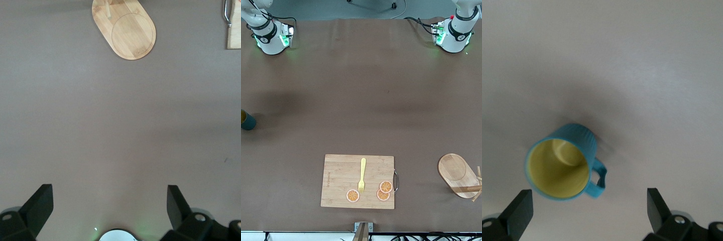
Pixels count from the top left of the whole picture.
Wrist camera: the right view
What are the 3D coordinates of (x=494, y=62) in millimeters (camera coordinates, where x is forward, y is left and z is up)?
(303, 170, 91)

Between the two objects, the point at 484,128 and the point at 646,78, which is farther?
the point at 484,128

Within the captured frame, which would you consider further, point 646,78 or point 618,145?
point 618,145

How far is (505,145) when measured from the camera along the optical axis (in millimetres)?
328

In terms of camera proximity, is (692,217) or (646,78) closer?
(646,78)

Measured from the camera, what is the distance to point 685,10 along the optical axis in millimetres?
267

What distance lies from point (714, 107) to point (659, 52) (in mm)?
117

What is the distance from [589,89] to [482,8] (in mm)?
199

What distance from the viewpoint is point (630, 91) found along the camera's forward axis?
0.966 feet

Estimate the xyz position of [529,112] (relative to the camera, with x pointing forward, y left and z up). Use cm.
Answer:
(31.4, 11.8, 1.3)

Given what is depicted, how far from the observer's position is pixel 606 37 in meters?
0.28

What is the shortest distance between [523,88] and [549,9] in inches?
4.83

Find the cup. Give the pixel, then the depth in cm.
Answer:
(561, 162), 31.9 cm

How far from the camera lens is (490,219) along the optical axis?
0.354 ft

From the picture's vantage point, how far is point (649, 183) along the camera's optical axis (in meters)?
0.32

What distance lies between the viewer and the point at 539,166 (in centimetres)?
27.5

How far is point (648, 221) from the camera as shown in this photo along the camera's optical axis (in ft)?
1.10

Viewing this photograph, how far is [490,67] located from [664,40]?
10.56 inches
